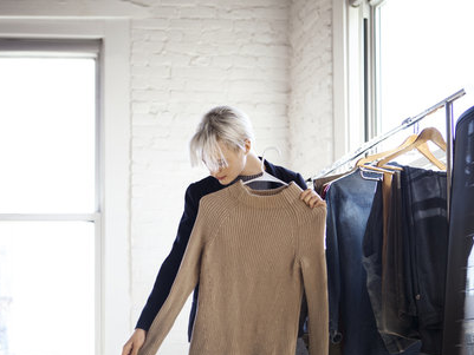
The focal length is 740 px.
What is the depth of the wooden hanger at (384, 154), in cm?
250.8
